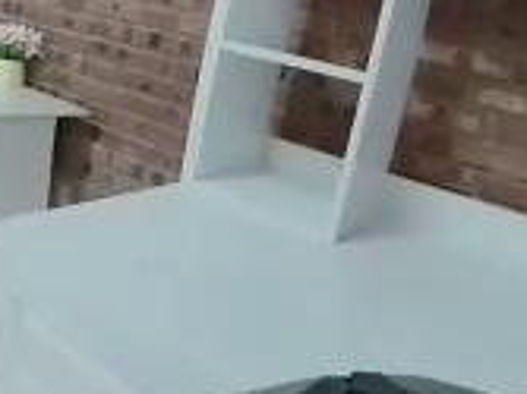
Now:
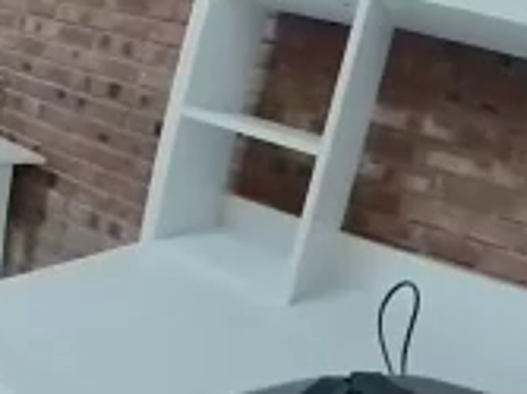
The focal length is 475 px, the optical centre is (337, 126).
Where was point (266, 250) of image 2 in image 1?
[311, 191]
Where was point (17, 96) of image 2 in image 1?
[60, 52]
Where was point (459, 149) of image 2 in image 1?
[512, 86]
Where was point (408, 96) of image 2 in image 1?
[457, 30]
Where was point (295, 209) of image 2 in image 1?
[339, 149]
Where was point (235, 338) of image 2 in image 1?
[276, 274]
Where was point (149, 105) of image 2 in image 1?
[190, 52]
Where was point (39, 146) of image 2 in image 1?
[82, 100]
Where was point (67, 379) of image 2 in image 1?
[96, 309]
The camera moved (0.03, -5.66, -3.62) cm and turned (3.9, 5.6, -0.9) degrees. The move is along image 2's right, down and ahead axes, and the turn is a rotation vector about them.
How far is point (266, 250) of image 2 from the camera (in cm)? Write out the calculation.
Match in image 1: (311, 191)
Lens distortion: small
Without the rotation = (311, 191) rotated by (-3.9, -5.6, 0.9) degrees = (262, 224)
Disparity in y = 224 - 250 = -26 px
Pixels from centre = 224 - 126 = 98 px
Depth = (focal length · move down - pixels from centre · move ahead) / disparity = (475 · (-5.66) - 98 · (-3.62)) / (-26) = (-2688.5 - (-354.76)) / (-26) = -2333.74 / (-26) = 89.8 cm
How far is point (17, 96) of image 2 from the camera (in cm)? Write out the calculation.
Match in image 1: (60, 52)
Lens distortion: too large to triangulate
Depth ≈ 126.6 cm
